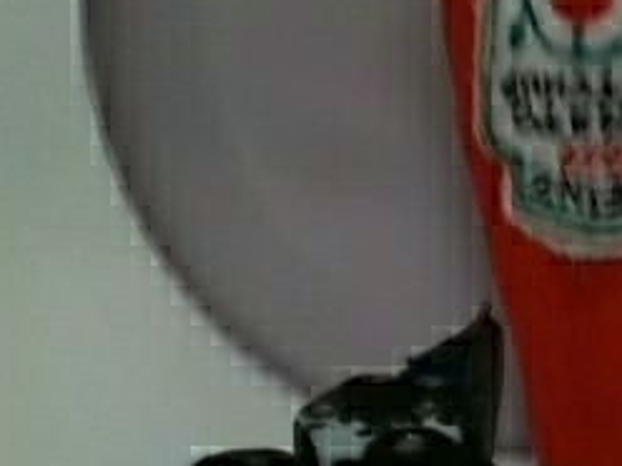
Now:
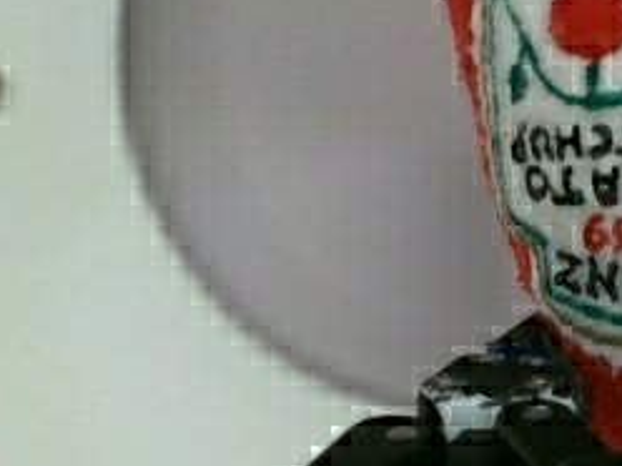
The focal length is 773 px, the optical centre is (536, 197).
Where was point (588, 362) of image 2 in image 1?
moved
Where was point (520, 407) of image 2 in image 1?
on the gripper
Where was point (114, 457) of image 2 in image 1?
out of view
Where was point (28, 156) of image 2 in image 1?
out of view
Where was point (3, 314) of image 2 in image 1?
out of view
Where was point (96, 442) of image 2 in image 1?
out of view
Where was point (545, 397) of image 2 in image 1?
on the gripper
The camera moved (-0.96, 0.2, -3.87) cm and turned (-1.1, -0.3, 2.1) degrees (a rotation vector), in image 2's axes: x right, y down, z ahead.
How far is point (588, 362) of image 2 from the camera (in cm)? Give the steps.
In image 1: it moved, so can't triangulate
Depth: about 14.0 cm
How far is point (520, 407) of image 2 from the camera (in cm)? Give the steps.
In image 1: it moves with the camera, so can't triangulate
Depth: about 11.2 cm
